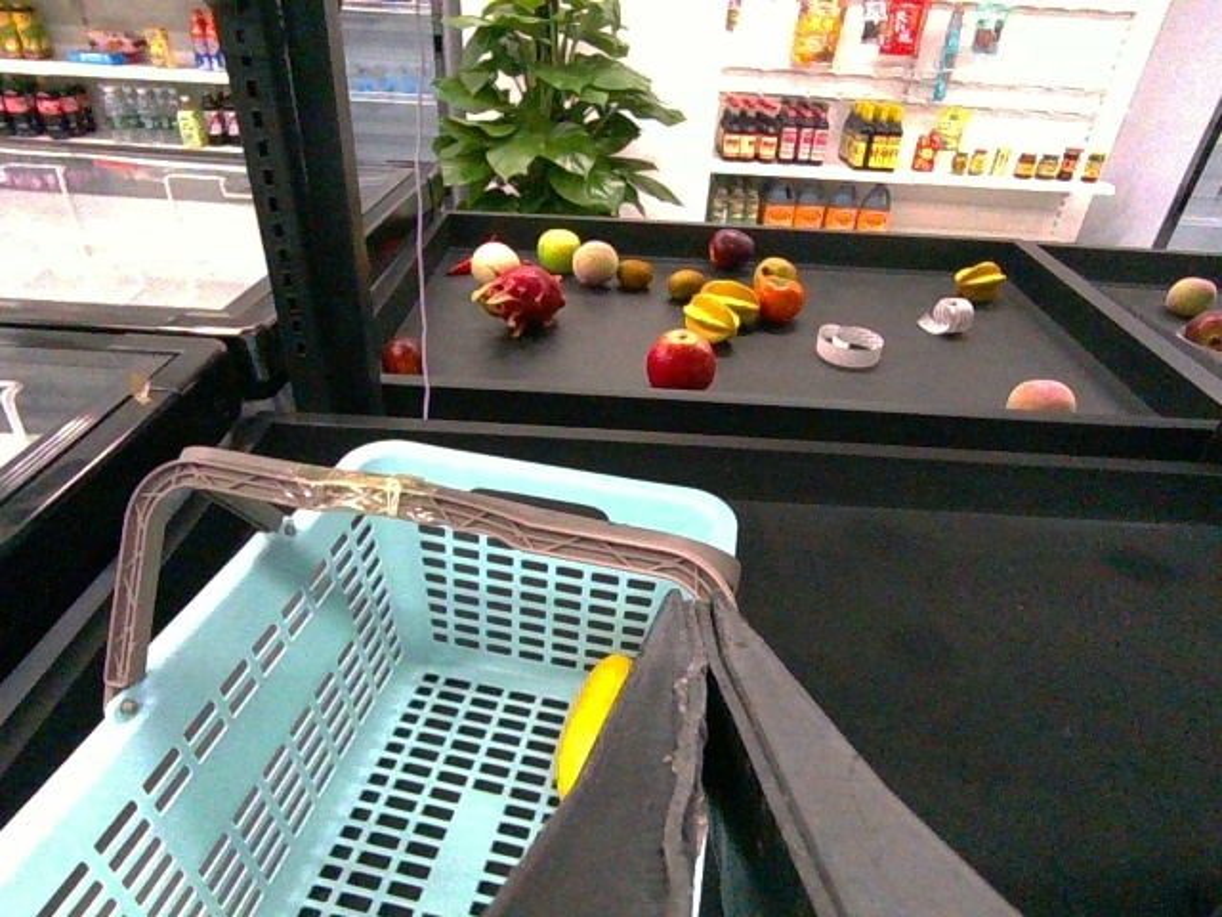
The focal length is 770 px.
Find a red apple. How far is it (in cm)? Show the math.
Pixel: (680, 362)
Edges: (648, 359), (715, 359)
Span in the image = 715 - 648 = 67 px
Physical span ≈ 9.2 cm
Depth = focal length * physical span / span in the image = 770 * 9.2 / 67 = 105.7 cm
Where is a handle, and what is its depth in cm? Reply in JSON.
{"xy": [252, 486], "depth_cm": 34.7}
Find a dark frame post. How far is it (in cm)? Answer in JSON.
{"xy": [281, 46], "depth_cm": 68.3}
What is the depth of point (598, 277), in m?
1.41
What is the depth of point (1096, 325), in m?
1.27
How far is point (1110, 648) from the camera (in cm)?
71.0
